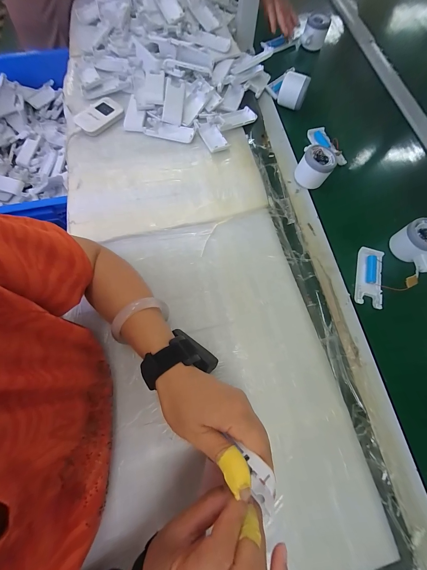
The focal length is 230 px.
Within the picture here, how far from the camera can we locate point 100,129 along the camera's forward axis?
46.8 centimetres

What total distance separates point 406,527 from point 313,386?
18.1cm

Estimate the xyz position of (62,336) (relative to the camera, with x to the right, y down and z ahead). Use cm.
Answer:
(-14.7, 5.1, 22.9)

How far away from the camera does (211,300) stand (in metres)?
0.367

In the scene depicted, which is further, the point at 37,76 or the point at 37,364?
the point at 37,76

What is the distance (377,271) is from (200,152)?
39.1 centimetres

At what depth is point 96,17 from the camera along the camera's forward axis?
0.570 meters

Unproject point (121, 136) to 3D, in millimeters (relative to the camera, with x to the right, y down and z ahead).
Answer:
(-189, -304, 479)

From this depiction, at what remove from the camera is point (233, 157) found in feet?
1.493

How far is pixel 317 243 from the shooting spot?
411mm

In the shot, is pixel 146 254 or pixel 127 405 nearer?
pixel 127 405

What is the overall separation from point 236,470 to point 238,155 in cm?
48.3

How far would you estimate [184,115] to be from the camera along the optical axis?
0.482m

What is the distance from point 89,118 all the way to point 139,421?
554 millimetres

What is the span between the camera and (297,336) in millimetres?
345

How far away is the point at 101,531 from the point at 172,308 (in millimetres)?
268

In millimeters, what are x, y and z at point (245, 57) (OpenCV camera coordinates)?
(75, -542, 558)

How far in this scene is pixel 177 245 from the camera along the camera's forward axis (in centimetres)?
39.9

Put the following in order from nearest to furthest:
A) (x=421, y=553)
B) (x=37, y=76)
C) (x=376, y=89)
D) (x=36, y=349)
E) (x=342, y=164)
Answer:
(x=36, y=349) → (x=421, y=553) → (x=342, y=164) → (x=37, y=76) → (x=376, y=89)

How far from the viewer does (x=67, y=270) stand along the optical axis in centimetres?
23.1

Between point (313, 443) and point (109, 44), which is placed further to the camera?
point (109, 44)

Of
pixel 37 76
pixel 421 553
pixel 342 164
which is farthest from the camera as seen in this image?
pixel 37 76

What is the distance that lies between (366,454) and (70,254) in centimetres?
43.1
